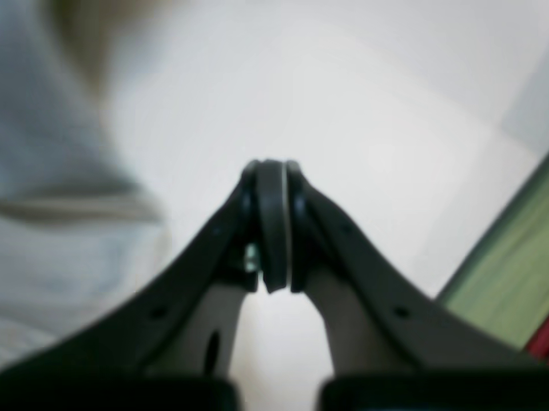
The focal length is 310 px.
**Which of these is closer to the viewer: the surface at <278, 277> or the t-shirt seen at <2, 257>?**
The surface at <278, 277>, I think.

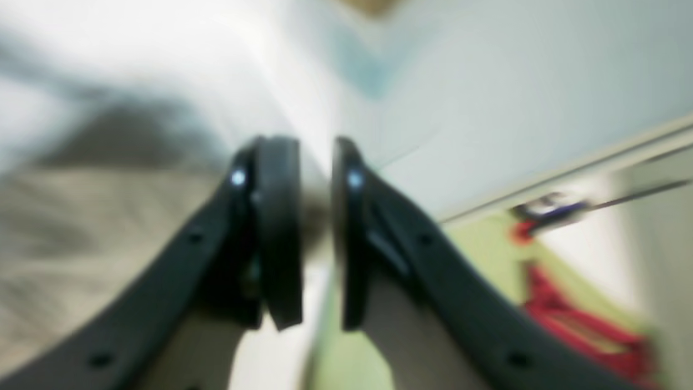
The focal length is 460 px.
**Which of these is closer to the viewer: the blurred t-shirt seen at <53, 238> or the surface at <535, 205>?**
The blurred t-shirt seen at <53, 238>, I think.

